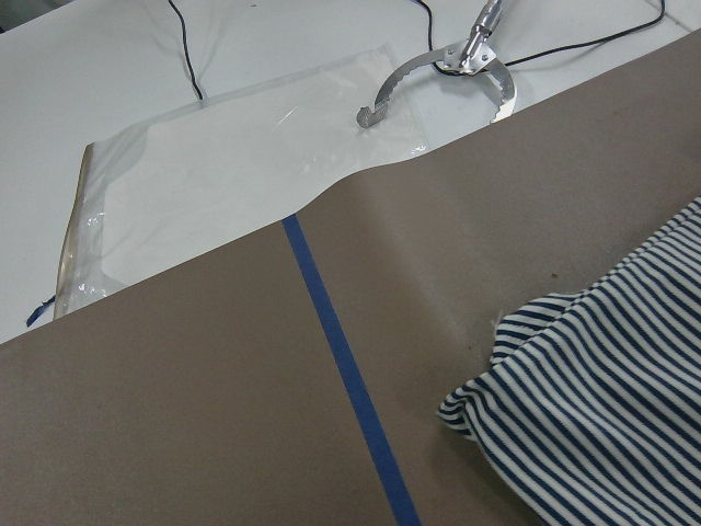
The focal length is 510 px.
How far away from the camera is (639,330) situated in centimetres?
24.3

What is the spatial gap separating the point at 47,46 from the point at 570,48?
2.339ft

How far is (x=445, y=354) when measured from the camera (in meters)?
0.265

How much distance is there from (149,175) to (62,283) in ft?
0.454

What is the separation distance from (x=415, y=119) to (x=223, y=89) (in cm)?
24.1

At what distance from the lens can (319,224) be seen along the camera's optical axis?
0.326 meters

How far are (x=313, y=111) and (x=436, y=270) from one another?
0.311 meters

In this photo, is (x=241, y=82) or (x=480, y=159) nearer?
(x=480, y=159)

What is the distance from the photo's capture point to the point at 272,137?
0.531m

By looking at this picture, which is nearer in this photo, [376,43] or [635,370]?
[635,370]

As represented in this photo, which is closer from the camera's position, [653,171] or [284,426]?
[284,426]

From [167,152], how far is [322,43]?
0.222m

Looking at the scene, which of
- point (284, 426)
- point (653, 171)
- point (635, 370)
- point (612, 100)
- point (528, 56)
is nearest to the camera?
point (635, 370)

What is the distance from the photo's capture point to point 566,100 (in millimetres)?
332

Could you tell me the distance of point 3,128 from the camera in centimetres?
65.9

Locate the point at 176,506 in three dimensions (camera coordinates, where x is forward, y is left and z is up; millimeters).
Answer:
(257, 88, -122)

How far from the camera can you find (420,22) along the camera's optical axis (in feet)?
1.903

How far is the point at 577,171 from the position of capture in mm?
304

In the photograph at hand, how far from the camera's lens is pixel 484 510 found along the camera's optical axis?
8.86 inches

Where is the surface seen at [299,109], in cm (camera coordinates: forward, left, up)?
(54.5, 5.5, 16.8)

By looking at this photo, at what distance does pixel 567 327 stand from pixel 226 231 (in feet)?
1.071

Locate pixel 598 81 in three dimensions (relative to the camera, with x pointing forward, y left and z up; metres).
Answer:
(0.335, -0.163, 0.121)

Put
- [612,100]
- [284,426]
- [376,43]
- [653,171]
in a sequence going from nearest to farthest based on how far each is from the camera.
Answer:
[284,426]
[653,171]
[612,100]
[376,43]
